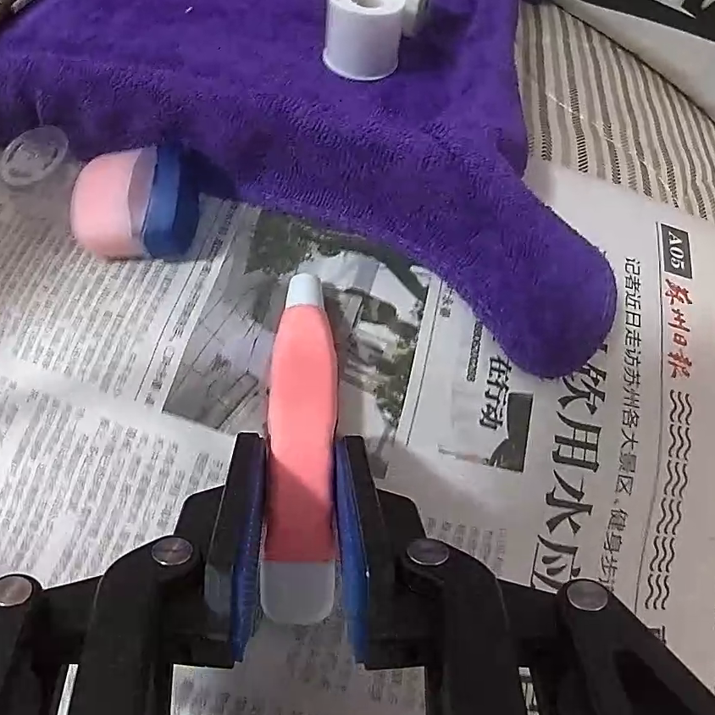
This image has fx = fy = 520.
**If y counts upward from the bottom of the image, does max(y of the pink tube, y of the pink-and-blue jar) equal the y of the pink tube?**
no

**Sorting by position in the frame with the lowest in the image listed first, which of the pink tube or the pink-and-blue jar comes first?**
the pink tube

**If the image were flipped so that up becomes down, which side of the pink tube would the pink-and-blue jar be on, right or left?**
left

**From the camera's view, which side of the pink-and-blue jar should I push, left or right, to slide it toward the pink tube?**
left

